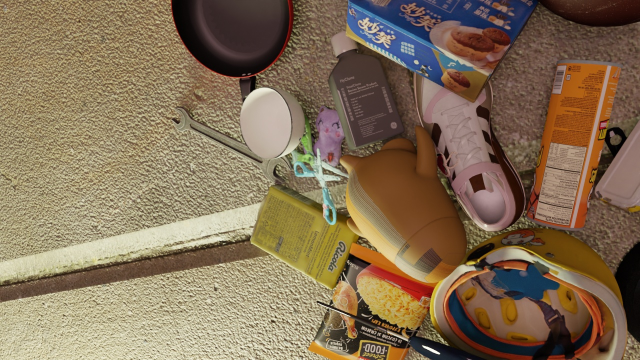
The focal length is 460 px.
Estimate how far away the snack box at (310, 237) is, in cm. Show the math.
Edges: (258, 212), (347, 258)
Actual span across the view: about 17.4 cm
Span in pixels = sqrt((347 - 258)^2 + (258 - 212)^2) = 100 px
Depth = focal length * actual span / span in pixels = 460 * 17.4 / 100 = 80.0 cm
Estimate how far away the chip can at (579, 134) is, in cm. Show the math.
Edges: (592, 61), (552, 228)
Actual span across the view: about 22.9 cm
Span in pixels = sqrt((592 - 552)^2 + (228 - 61)^2) = 172 px
Depth = focal length * actual span / span in pixels = 460 * 22.9 / 172 = 61.2 cm
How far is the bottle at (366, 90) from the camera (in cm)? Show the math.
Edges: (343, 31), (378, 142)
Actual span across the view: about 17.8 cm
Span in pixels = sqrt((378 - 343)^2 + (142 - 31)^2) = 116 px
Depth = focal length * actual span / span in pixels = 460 * 17.8 / 116 = 70.6 cm
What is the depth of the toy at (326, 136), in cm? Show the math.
Edges: (333, 109), (326, 162)
Actual span across the view: about 8.9 cm
Span in pixels = sqrt((333 - 326)^2 + (162 - 109)^2) = 53 px
Depth = focal length * actual span / span in pixels = 460 * 8.9 / 53 = 77.2 cm
